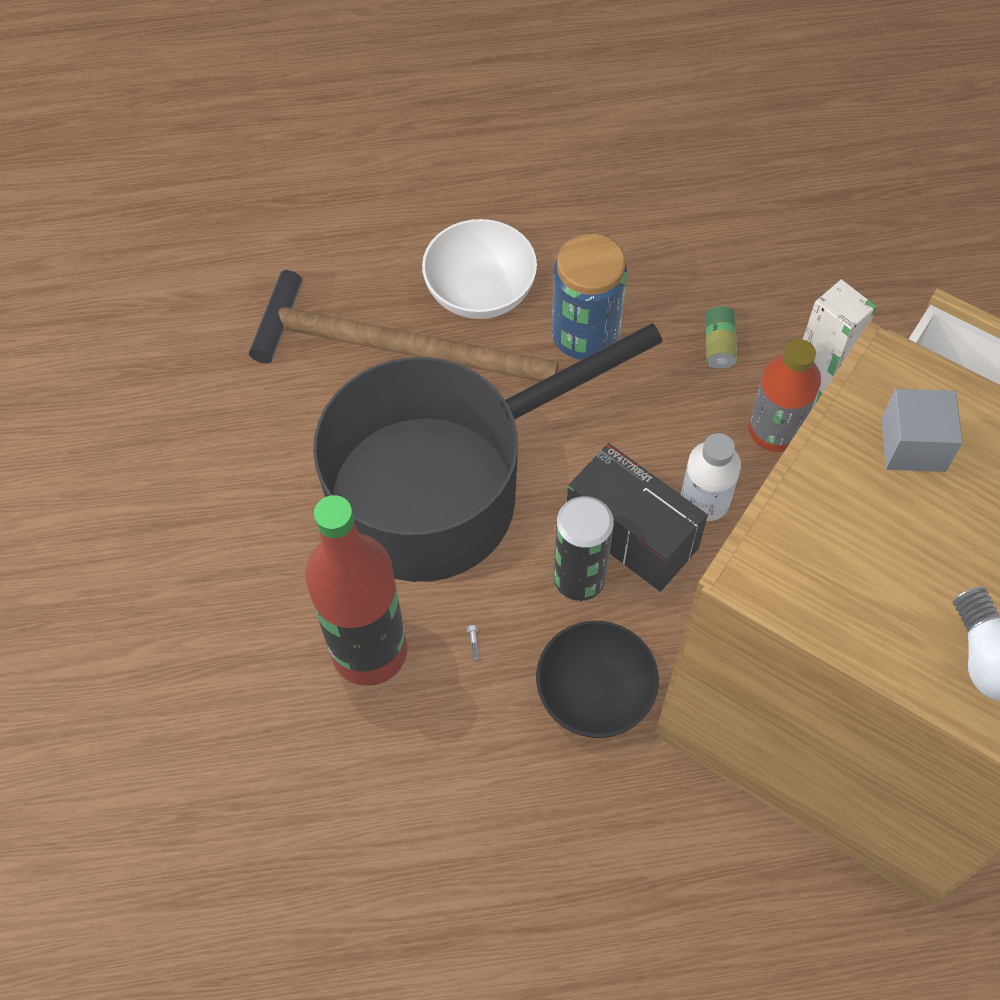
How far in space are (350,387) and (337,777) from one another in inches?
15.10

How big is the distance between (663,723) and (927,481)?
1.198 feet

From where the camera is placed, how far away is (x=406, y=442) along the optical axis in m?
1.46

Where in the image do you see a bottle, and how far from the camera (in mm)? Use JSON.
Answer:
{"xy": [712, 475], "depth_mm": 1344}

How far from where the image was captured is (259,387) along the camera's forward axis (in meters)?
1.50

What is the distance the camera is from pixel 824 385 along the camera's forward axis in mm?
1408

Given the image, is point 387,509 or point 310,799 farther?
point 387,509

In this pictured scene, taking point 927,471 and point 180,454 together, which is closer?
point 927,471

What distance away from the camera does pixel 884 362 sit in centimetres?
108.9

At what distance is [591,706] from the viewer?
1323 mm

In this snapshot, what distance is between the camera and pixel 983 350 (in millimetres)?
1347

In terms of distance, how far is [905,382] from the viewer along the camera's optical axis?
3.545ft

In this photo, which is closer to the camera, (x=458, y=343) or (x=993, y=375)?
(x=993, y=375)

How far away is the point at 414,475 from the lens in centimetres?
144.3

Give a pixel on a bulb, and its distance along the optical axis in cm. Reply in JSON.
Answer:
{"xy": [981, 639], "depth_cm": 94.0}

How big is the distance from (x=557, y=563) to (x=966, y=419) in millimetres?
426

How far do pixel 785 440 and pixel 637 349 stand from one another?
0.658ft

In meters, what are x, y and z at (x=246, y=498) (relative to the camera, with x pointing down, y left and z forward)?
(-0.002, 0.266, 1.437)

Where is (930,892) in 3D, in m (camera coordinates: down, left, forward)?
(0.347, -0.381, 1.210)
